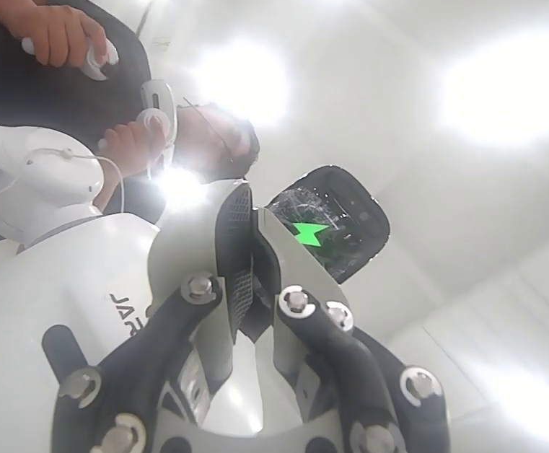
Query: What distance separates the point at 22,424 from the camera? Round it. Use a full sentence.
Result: The z-distance from the camera to the point at 22,424 is 8 inches.
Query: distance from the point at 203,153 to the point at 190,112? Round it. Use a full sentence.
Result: The real-world distance between the point at 203,153 and the point at 190,112 is approximately 4 inches.
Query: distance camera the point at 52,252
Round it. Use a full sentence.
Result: Looking through the camera, the point at 52,252 is about 12 inches away.
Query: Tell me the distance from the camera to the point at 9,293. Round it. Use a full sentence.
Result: Measured from the camera, the point at 9,293 is 10 inches away.
